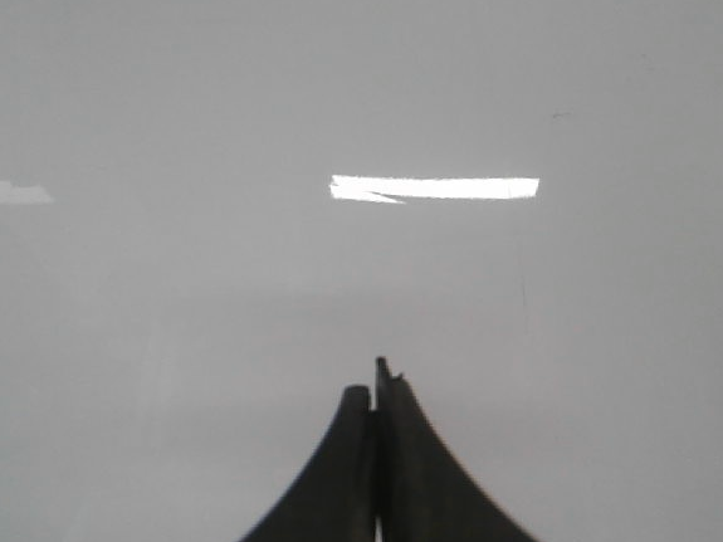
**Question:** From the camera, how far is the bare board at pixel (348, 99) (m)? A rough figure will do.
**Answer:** 0.33 m

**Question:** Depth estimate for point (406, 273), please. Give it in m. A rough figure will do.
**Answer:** 0.33 m

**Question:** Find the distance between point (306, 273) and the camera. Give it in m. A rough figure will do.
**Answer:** 0.33 m

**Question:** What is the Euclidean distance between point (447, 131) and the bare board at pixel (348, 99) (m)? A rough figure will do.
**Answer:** 0.06 m

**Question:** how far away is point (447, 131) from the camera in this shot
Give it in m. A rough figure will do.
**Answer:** 0.33 m

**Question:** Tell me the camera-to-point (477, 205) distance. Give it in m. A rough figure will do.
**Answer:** 0.33 m

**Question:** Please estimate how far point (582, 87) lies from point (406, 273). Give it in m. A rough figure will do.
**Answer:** 0.13 m

